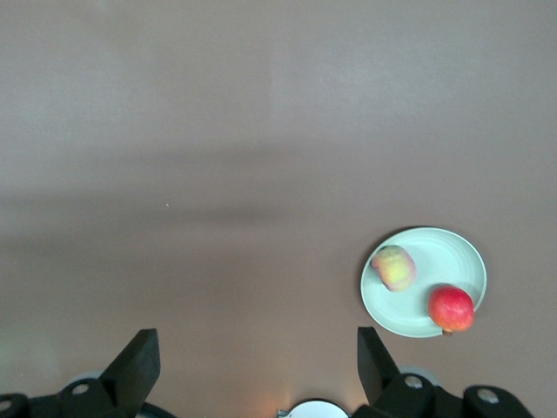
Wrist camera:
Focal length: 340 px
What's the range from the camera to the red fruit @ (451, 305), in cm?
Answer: 58.2 cm.
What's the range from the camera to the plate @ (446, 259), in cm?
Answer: 62.3 cm.
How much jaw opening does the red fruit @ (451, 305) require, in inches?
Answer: 3.0 in.
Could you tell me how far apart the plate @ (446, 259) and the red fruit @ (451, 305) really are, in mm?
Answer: 86 mm.
